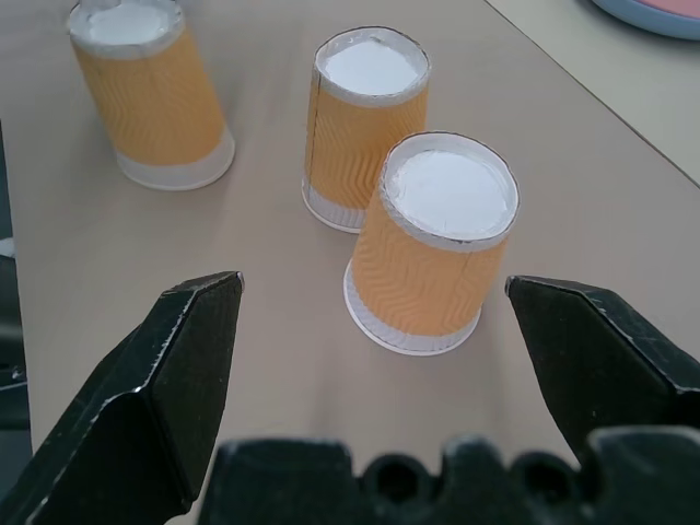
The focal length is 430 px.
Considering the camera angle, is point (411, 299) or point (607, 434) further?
point (411, 299)

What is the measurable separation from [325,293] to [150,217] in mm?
113

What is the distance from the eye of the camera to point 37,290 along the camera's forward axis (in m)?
0.221

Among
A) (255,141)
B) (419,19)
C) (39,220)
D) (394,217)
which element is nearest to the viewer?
(394,217)

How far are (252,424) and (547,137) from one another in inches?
10.61

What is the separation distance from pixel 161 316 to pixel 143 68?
17.7 centimetres

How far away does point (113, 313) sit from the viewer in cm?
21.7

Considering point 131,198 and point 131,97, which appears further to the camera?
point 131,198

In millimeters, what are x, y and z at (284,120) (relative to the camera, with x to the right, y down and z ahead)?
(-42, -98, 300)

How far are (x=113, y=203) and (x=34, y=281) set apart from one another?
0.060 m

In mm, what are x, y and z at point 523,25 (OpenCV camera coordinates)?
(161, -213, 385)

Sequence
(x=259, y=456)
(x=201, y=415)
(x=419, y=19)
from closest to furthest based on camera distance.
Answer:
(x=259, y=456) → (x=201, y=415) → (x=419, y=19)

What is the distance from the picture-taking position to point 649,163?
29.5cm

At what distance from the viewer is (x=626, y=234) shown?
259 millimetres

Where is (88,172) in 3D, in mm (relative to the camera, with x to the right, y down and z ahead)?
(-160, -56, 266)

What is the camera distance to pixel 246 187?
0.874 feet

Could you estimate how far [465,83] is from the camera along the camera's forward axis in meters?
0.333

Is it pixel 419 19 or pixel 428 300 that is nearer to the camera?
pixel 428 300

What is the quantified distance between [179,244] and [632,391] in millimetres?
225

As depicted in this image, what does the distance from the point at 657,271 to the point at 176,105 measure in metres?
0.282

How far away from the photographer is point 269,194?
0.265 m

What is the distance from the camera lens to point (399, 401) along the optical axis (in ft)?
0.662

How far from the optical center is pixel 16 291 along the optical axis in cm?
22.5
